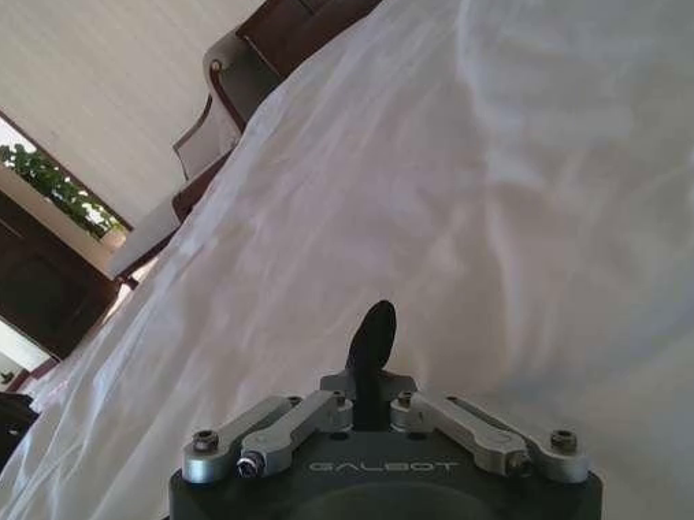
[INFO] depth at the point at [96, 25]: 3.48m
[INFO] the point at [319, 40] distance from lens: 2.84m
[INFO] d(the point at [286, 48], the point at [300, 19]): 0.17m
[INFO] farther target (the point at [181, 371], the point at [286, 48]): the point at [286, 48]
[INFO] depth gap the point at [300, 19] vs the point at [310, 186]: 2.25m
[INFO] camera-to-point at [58, 149] distance: 4.11m
[INFO] distance between the point at [96, 25] and the point at [319, 40]: 1.68m
